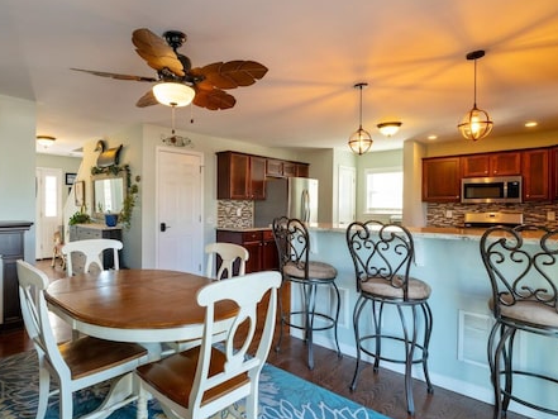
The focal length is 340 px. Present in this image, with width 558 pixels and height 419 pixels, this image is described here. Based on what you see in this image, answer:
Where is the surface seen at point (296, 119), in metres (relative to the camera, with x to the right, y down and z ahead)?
(0.20, -1.20, 4.68)

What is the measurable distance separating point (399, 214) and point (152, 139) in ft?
16.4

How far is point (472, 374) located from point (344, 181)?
206 inches

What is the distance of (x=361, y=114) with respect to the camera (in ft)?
14.8

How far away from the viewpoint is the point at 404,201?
653cm

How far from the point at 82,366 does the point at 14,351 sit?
5.56 feet

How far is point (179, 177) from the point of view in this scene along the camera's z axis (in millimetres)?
5041

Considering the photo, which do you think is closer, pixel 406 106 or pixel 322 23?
pixel 322 23

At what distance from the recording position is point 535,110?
4.62 m

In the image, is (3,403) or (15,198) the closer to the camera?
(3,403)

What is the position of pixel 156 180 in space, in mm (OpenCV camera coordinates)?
(-1770, -417, 4698)

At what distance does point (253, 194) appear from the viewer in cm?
603

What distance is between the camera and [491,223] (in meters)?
5.95

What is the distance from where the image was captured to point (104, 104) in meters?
3.67

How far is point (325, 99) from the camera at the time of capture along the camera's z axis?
3.85m

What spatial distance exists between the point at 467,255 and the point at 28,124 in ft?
13.7

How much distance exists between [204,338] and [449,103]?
3.97 m

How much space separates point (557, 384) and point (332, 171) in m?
5.19

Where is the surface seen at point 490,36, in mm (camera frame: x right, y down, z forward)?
(1397, -1171, 2562)

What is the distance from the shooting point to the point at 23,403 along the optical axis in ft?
6.21

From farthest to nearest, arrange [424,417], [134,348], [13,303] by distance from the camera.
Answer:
[13,303]
[424,417]
[134,348]

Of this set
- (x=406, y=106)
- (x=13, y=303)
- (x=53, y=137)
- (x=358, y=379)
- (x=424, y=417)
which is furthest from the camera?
(x=53, y=137)

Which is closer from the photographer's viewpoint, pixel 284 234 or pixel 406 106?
pixel 284 234
